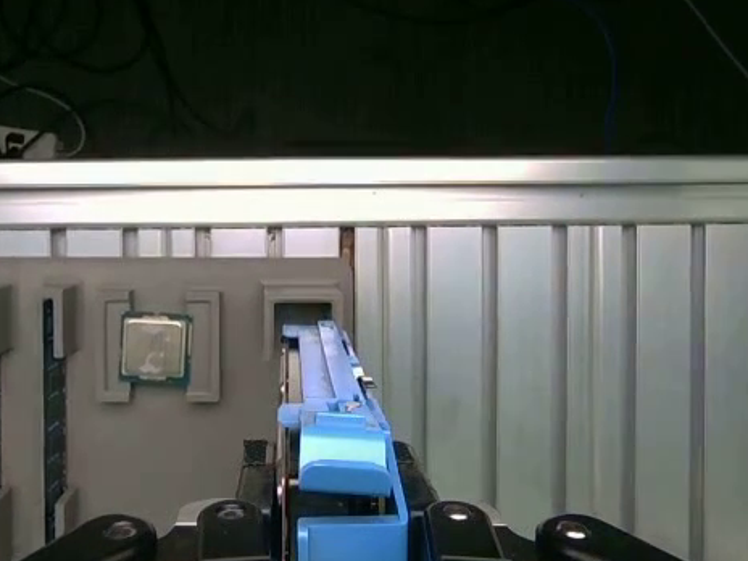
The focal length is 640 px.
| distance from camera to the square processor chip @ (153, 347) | 33 cm |
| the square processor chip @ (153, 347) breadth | 4 cm |
